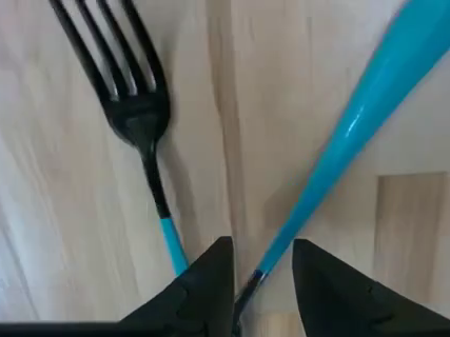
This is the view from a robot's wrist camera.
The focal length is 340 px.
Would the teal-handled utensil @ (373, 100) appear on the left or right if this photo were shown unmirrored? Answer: Right
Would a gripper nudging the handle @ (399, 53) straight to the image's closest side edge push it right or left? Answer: Right
